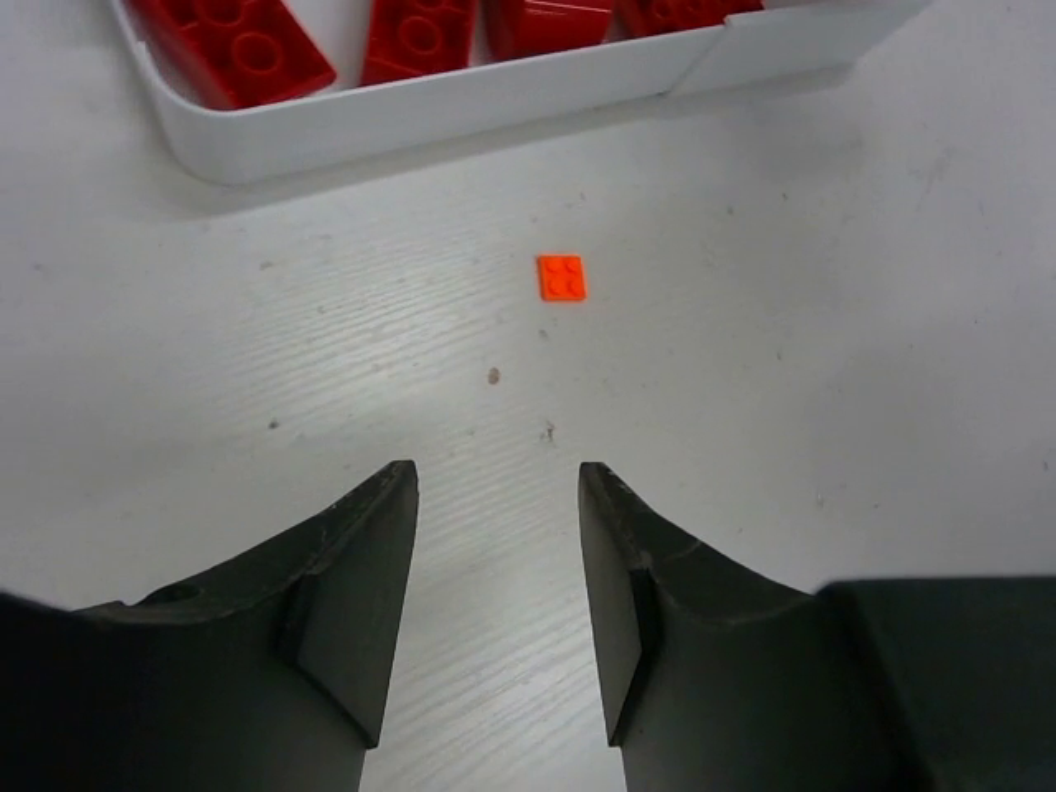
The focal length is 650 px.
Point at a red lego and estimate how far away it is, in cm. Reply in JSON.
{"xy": [419, 37], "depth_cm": 20.1}
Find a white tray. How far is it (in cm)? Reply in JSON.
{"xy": [347, 122], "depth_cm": 18.7}
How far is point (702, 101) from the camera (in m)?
0.27
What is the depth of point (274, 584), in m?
0.08
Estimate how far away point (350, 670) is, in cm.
9.2
